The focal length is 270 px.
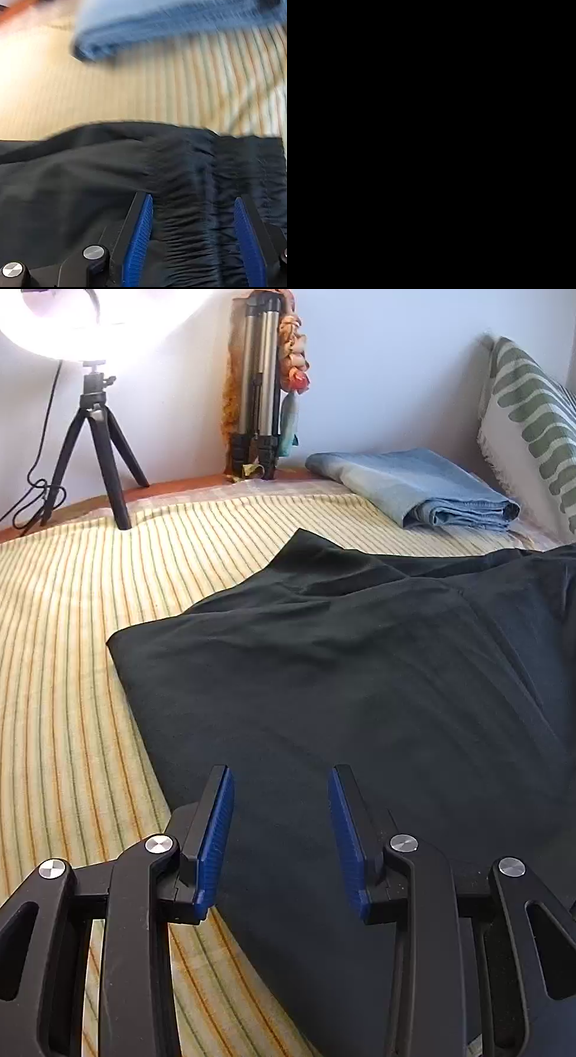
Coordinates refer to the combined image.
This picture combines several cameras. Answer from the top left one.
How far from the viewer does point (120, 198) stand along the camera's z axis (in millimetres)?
175

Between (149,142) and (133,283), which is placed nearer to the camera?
(133,283)

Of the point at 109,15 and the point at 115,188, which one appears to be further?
the point at 109,15

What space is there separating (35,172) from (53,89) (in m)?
0.122

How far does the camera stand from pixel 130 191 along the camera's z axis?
172 mm

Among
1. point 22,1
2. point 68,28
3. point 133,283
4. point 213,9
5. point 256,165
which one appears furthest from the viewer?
point 22,1

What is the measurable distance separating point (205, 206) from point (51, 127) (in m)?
0.196

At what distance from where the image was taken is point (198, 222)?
145 millimetres

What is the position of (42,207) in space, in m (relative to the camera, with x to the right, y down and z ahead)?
(-0.082, 0.051, 0.206)

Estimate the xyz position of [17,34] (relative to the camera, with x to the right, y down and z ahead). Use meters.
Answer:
(-0.217, -0.175, 0.399)

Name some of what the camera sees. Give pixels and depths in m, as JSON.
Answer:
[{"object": "gathered elastic waistband", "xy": [220, 189], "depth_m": 0.161}]

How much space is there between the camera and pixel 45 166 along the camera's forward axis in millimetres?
216

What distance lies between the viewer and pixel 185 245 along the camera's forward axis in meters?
0.140

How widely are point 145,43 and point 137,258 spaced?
0.789 feet

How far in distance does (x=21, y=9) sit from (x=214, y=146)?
0.471m

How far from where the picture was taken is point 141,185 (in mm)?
169

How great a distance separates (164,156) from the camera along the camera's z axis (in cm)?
17.0

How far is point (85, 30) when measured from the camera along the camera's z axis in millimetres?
270
